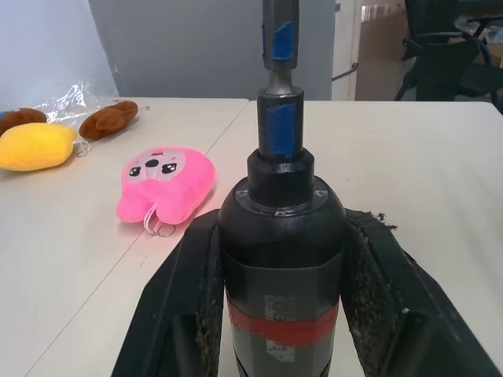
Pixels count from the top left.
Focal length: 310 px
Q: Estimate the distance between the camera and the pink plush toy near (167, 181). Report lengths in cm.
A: Approximately 28.1 cm.
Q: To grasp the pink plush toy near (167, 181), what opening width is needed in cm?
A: Somewhere near 8.4 cm.
